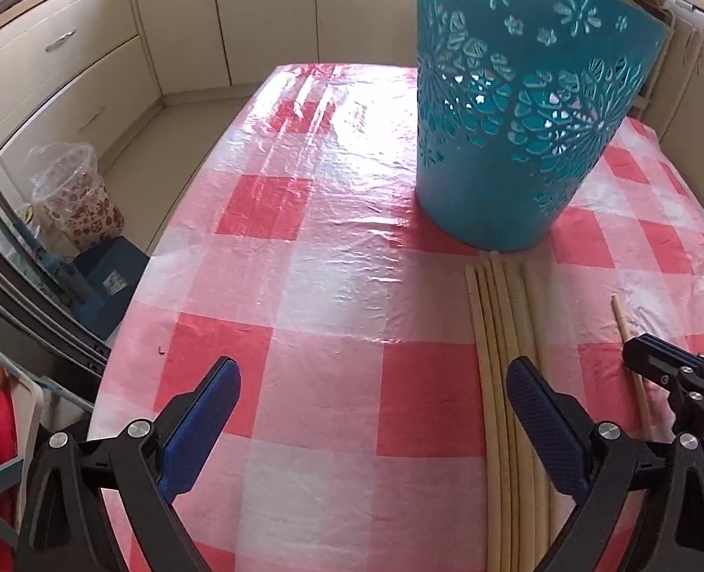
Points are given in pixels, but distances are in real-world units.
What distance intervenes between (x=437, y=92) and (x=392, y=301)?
0.107 m

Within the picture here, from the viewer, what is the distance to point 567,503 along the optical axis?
0.106 meters

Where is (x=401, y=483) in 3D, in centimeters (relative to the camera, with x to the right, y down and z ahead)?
(2.0, 8.5, 12.2)

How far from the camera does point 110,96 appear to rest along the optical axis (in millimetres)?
828

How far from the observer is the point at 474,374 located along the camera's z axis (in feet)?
0.487

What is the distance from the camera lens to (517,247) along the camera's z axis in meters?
0.184

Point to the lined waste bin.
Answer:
[78, 197]

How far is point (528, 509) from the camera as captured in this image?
109 mm

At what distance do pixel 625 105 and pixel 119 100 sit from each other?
143.2cm

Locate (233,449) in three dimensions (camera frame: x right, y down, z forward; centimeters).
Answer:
(-5.4, 7.4, 13.0)

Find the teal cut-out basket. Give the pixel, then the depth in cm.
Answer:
(514, 100), 10.4 cm

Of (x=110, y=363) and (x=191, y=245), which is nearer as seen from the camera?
(x=110, y=363)

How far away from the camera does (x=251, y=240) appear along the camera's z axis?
193 mm

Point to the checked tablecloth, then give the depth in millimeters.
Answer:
[320,294], 174 millimeters

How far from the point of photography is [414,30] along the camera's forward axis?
82.5cm

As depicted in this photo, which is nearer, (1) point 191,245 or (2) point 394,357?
(2) point 394,357

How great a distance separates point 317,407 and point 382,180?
0.508 feet

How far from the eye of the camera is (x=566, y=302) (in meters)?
0.167

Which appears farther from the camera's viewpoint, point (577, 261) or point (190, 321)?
point (577, 261)

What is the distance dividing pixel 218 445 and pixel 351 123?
0.256m
